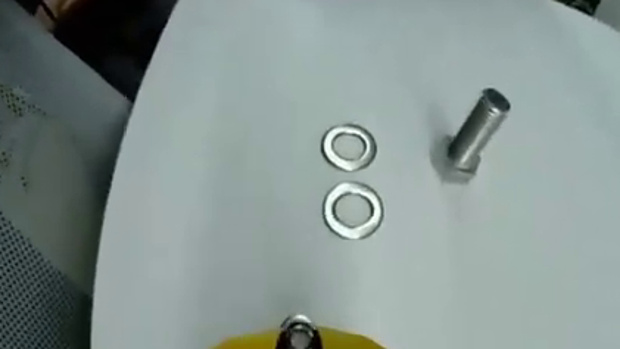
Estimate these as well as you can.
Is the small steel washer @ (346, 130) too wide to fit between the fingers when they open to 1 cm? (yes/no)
yes
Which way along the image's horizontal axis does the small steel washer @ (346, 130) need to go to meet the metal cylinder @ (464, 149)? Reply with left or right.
right
